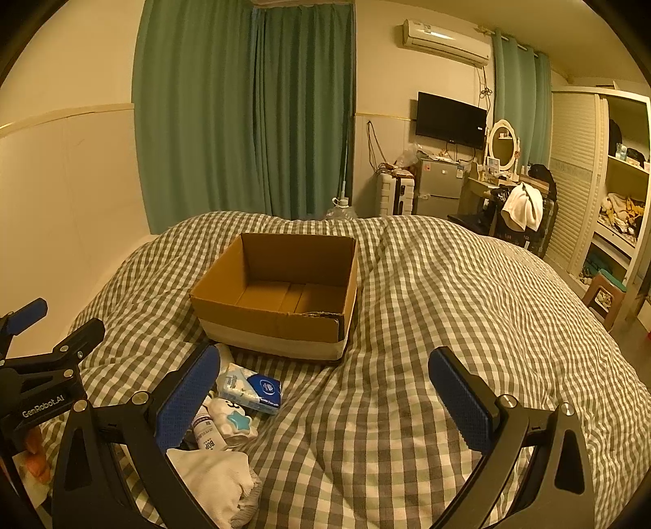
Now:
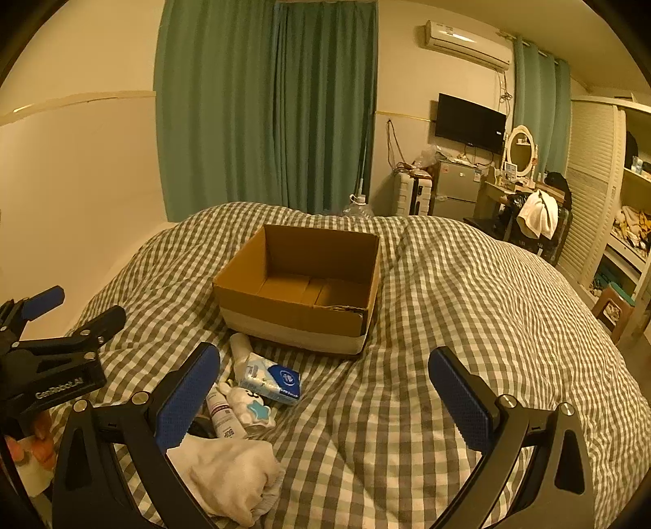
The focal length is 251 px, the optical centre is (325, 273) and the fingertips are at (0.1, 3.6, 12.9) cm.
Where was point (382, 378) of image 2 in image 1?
[361, 383]
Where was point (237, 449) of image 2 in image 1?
[211, 461]
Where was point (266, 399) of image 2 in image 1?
[247, 409]
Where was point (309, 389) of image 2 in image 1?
[290, 397]
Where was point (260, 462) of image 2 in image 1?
[234, 474]
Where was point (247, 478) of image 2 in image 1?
[221, 490]
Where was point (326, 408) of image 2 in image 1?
[305, 417]
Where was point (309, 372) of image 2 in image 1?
[290, 380]
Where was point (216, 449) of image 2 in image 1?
[191, 461]
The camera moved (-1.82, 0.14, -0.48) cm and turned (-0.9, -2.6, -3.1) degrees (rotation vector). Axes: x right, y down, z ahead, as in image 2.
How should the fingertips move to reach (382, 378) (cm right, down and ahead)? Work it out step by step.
Match in image 1: (361, 383)
Lens distortion: too large to triangulate
Estimated depth ≈ 24.4 cm
Right of the camera ≈ 6.1 cm
Down from the camera ≈ 11.1 cm
Offset = (right, down, depth) - fingertips = (6.1, 11.1, 24.4) - (0.1, 3.6, 12.9) = (6.0, 7.5, 11.5) cm
Would closing now pinch that exact spot? no
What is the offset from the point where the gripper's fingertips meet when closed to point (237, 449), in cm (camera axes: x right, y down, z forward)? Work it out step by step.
Match in image 1: (211, 461)
Lens distortion: too large to triangulate
Estimated depth ≈ 13.7 cm
Right of the camera ≈ -6.2 cm
Down from the camera ≈ 12.4 cm
Offset = (right, down, depth) - fingertips = (-6.2, 12.4, 13.7) - (0.1, 3.6, 12.9) = (-6.3, 8.8, 0.8) cm
Would closing now pinch that exact spot? no
